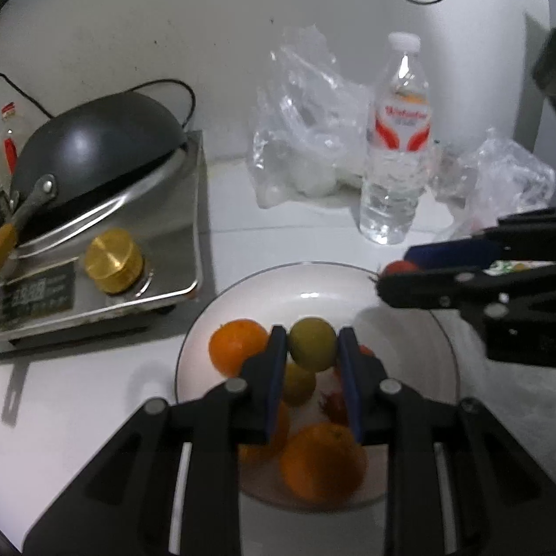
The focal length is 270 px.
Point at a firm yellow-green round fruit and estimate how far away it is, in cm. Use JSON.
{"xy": [313, 344], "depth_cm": 11.0}
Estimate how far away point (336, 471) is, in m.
0.093
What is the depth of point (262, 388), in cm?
7.9
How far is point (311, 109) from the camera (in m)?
0.271
